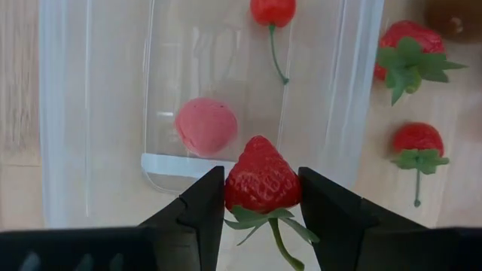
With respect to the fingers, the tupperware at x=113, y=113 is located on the left.
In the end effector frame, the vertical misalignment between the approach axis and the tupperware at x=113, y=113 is 2.1 cm up.
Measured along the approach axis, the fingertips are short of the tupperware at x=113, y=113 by 4.0 cm.
